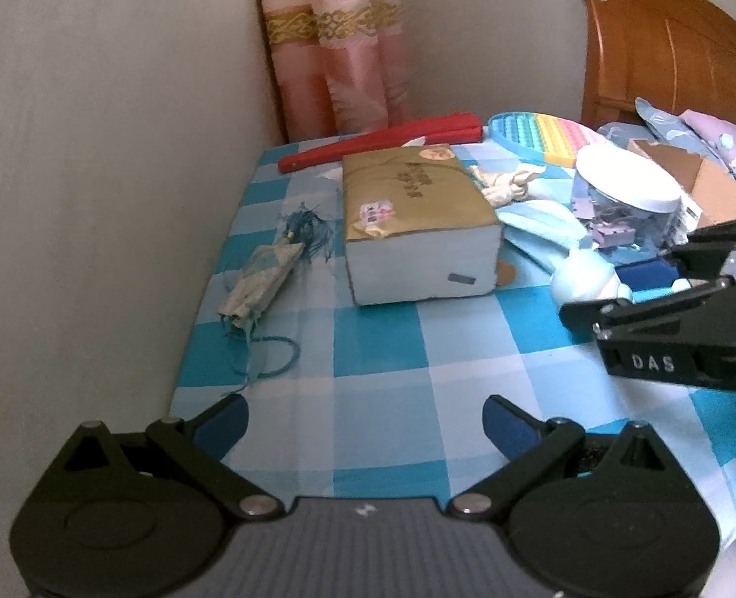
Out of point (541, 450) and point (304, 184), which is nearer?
point (541, 450)

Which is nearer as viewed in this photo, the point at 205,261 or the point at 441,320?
the point at 441,320

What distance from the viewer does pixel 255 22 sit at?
0.432 metres

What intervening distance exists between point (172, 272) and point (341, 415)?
5.93 inches

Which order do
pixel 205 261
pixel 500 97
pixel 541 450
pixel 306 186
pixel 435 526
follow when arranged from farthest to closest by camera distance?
1. pixel 500 97
2. pixel 306 186
3. pixel 205 261
4. pixel 541 450
5. pixel 435 526

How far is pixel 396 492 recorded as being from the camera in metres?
0.149

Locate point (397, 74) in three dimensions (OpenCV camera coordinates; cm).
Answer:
(5.3, -40.4, 56.5)

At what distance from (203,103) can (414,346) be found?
28.5 cm

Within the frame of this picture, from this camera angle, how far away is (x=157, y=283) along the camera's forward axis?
205 mm

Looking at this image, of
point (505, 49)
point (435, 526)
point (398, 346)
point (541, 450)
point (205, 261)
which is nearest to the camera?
point (435, 526)

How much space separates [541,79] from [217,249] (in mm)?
1168

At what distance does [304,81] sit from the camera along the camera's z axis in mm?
529

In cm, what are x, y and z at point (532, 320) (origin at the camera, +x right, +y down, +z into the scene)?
(10.5, 1.3, 21.5)

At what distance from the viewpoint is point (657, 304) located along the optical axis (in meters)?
0.110

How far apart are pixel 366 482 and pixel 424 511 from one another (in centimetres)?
11.0

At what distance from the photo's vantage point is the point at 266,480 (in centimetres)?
15.8

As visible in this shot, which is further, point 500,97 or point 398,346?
point 500,97

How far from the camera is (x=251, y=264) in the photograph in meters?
0.248

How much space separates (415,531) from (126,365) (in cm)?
17.8

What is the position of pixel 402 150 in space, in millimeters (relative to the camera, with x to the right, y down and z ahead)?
(28, -120, 276)

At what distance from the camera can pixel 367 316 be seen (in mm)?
231

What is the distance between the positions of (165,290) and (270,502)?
199mm

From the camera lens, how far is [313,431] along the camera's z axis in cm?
17.7
